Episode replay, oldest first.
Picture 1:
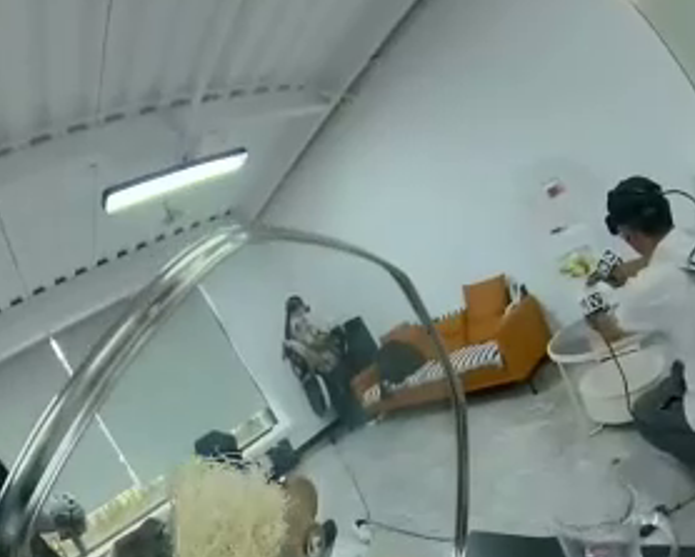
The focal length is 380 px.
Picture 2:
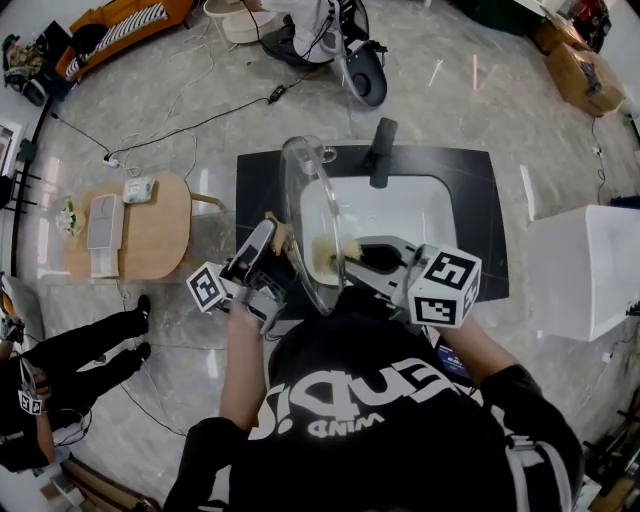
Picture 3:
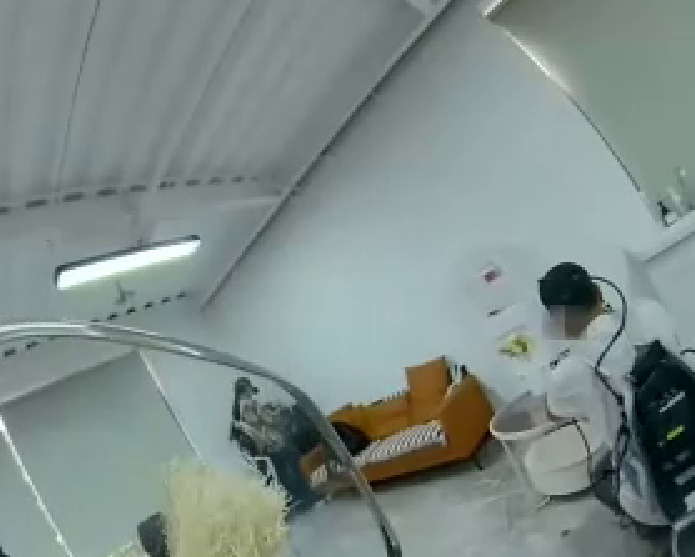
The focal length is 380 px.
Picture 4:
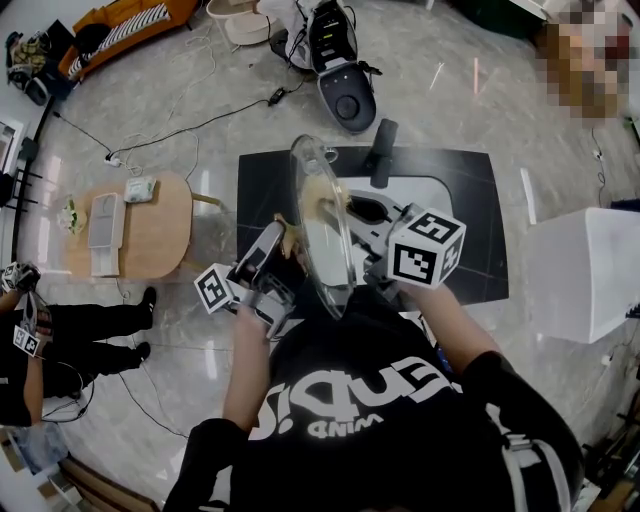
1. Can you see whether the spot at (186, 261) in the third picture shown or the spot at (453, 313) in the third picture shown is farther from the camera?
As for the spot at (186, 261) in the third picture shown and the spot at (453, 313) in the third picture shown, the farther away is the spot at (186, 261) in the third picture shown.
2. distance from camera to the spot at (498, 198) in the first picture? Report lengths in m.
Measured from the camera, the spot at (498, 198) in the first picture is 2.94 metres away.
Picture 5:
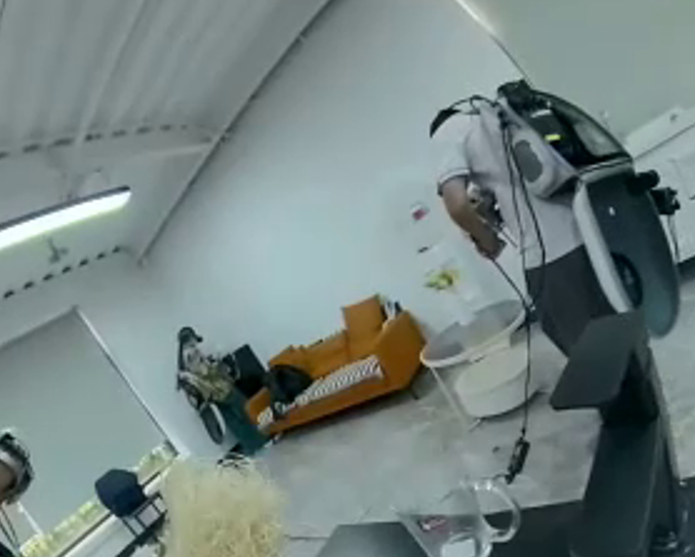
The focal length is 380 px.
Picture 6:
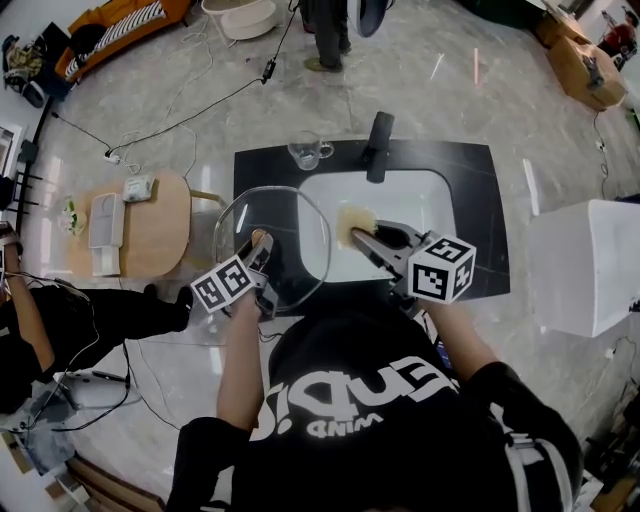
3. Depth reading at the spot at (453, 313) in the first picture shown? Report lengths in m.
The spot at (453, 313) in the first picture shown appears at a camera distance of 3.38 metres.
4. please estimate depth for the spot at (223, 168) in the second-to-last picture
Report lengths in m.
The camera sees the spot at (223, 168) in the second-to-last picture at a depth of 3.55 metres.
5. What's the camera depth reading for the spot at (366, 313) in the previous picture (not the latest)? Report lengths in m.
From the lens, the spot at (366, 313) in the previous picture (not the latest) is about 3.25 metres away.
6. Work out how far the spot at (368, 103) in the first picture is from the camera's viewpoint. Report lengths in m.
The distance from the camera to the spot at (368, 103) in the first picture comes out to 3.36 metres.
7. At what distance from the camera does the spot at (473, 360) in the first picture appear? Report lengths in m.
The spot at (473, 360) in the first picture has a depth from the camera of 2.75 metres.
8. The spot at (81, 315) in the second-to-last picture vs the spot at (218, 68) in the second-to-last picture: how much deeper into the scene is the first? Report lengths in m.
The camera's distance to the spot at (81, 315) in the second-to-last picture is greater than its distance to the spot at (218, 68) in the second-to-last picture by 0.63 metres.
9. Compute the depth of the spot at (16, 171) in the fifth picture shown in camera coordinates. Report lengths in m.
The distance from the camera to the spot at (16, 171) in the fifth picture shown is 1.80 metres.
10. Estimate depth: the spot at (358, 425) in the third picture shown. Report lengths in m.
The distance between the lens and the spot at (358, 425) in the third picture shown is 3.35 metres.
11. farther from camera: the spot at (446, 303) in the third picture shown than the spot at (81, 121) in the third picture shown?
Yes
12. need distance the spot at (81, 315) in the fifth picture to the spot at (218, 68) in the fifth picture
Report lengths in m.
The straight-line distance between the spot at (81, 315) in the fifth picture and the spot at (218, 68) in the fifth picture is 2.84 metres.
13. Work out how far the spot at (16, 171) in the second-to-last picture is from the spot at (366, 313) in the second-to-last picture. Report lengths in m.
The 3D distance between the spot at (16, 171) in the second-to-last picture and the spot at (366, 313) in the second-to-last picture comes to 2.75 metres.
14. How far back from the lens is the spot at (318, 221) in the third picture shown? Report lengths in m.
The z-distance from the camera to the spot at (318, 221) in the third picture shown is 3.56 metres.
